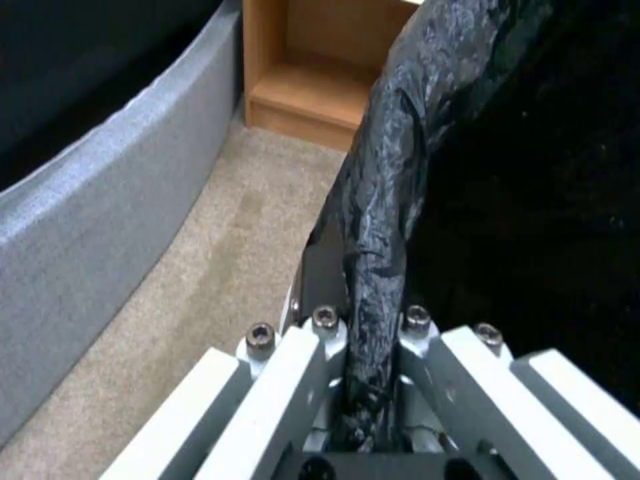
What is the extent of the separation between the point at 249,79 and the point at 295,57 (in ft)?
0.739

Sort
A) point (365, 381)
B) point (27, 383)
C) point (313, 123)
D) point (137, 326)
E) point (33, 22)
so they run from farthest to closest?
point (313, 123)
point (137, 326)
point (27, 383)
point (33, 22)
point (365, 381)

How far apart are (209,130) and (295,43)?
1.525ft

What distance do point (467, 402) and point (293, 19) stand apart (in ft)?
3.358

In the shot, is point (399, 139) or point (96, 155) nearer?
point (399, 139)

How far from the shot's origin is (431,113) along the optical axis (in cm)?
11.2

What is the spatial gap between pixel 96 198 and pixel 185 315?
170mm

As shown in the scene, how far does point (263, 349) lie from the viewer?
92 millimetres

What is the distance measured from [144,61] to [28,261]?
27.1 cm

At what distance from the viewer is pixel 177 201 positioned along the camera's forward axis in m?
0.558

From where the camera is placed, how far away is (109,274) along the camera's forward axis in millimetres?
439

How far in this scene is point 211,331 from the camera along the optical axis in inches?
18.86

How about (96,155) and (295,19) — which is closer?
(96,155)

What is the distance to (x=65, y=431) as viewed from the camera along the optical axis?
1.243ft

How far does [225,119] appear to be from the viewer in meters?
0.730

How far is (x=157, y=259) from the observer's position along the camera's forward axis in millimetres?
530

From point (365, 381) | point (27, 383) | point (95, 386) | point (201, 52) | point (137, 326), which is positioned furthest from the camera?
point (201, 52)

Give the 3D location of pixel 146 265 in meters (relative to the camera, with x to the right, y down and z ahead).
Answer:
(-0.271, 0.030, 0.507)

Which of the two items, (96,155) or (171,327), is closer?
(96,155)

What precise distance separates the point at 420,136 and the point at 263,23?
77.3cm

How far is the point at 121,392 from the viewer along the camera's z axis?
41.1cm

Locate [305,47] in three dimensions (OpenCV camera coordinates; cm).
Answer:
(-4.1, -43.8, 98.2)

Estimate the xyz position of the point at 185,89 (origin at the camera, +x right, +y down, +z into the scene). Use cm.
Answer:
(-22.0, -18.6, 53.1)
